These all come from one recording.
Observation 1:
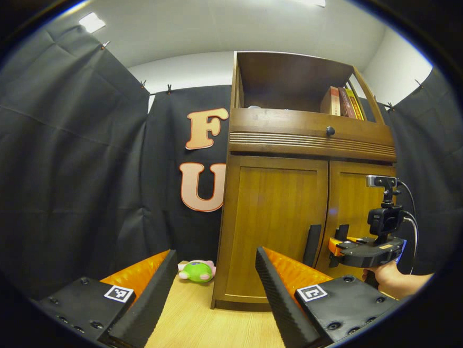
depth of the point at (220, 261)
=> About 16.3 in.
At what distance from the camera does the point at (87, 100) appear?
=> Close to 18.6 in.
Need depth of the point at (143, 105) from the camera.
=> Somewhere near 40.9 in.
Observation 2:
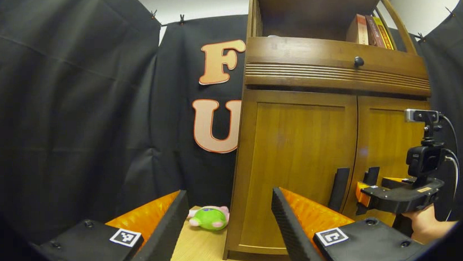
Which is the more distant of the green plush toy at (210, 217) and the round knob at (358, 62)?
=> The green plush toy is farther.
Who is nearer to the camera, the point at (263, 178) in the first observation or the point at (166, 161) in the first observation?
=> The point at (263, 178) in the first observation is nearer the lens.
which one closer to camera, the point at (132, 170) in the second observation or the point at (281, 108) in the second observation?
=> Closer: the point at (281, 108) in the second observation
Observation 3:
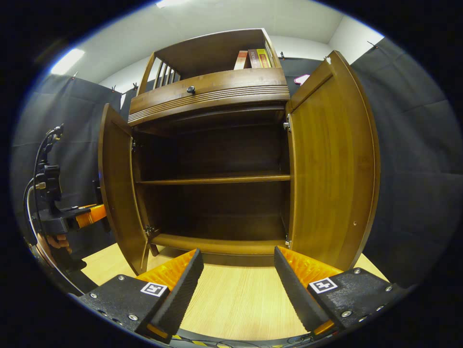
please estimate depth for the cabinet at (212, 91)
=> Roughly 16.1 in from the viewpoint.
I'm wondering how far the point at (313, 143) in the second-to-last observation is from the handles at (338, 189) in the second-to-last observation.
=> Roughly 5.5 in.
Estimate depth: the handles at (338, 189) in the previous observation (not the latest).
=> That's 13.4 in.
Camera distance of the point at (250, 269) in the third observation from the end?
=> Estimated at 15.7 in.
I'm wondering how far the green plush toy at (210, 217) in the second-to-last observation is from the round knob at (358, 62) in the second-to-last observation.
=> I'd say 30.7 in.
